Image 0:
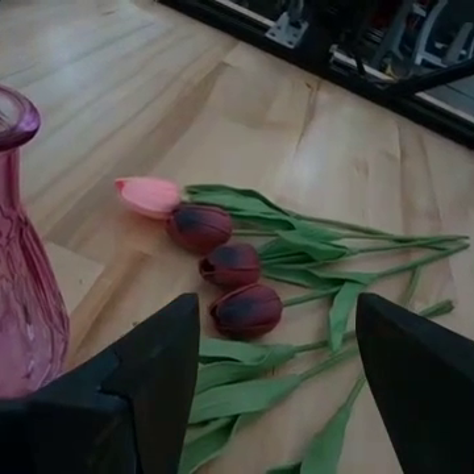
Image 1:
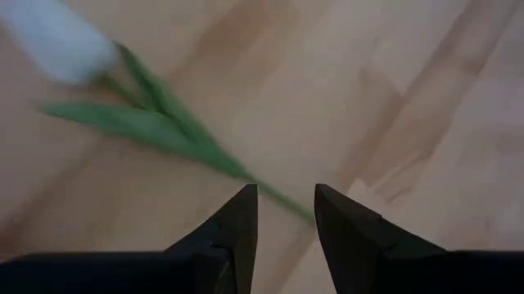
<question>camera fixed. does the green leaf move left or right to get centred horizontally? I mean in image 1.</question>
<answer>right</answer>
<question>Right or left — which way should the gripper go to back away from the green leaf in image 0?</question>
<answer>left</answer>
